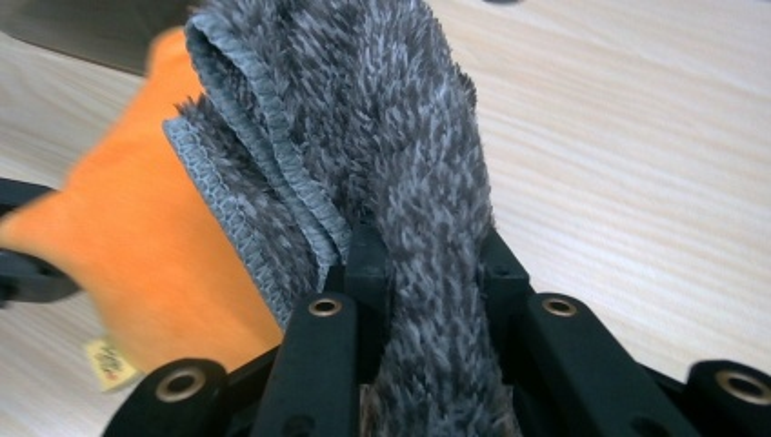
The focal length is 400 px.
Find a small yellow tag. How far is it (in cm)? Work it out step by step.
Position in the image: (111, 361)
Opposite edges: (101, 338), (122, 386)
Apparent span = sqrt((122 - 101)**2 + (386 - 338)**2) = 52 px
True span ~ 1.8 cm
Depth = focal length * true span / apparent span = 400 * 1.8 / 52 = 13.8 cm
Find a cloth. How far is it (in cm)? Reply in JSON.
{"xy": [428, 182], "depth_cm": 8.0}
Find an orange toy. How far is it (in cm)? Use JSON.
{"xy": [137, 246], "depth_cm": 11.9}
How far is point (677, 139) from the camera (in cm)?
25.5
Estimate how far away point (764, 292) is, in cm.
20.5
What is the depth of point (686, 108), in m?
0.268
